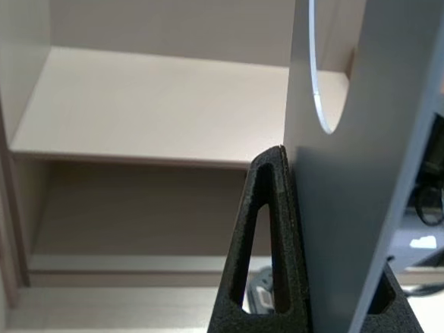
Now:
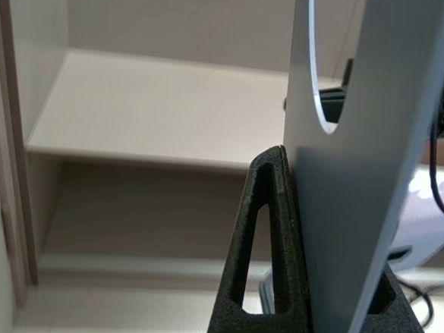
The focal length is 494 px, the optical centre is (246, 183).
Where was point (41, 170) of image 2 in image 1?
[27, 170]
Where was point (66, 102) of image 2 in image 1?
[51, 101]
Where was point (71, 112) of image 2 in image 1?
[57, 111]
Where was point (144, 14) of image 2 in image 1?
[128, 10]
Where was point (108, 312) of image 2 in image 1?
[101, 310]
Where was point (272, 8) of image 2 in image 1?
[257, 0]
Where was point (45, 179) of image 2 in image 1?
[32, 179]
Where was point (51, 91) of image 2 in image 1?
[36, 90]
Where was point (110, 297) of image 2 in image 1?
[102, 295]
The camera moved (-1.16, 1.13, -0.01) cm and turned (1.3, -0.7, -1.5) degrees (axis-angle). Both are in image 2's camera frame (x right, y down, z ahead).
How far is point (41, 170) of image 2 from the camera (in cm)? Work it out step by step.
Match in image 1: (27, 170)
Lens distortion: small
Without the rotation = (27, 170) rotated by (-1.3, 0.7, 1.5) degrees = (35, 176)
Parallax in x = 35 − 41 = -6 px, too small to triangulate
Estimated depth ≈ 103.3 cm
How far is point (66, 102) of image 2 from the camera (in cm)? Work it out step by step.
Match in image 1: (51, 101)
Lens distortion: small
Without the rotation = (51, 101) rotated by (-1.3, 0.7, 1.5) degrees = (61, 108)
Parallax in y = 108 − 102 = 6 px, too small to triangulate
Estimated depth ≈ 102.0 cm
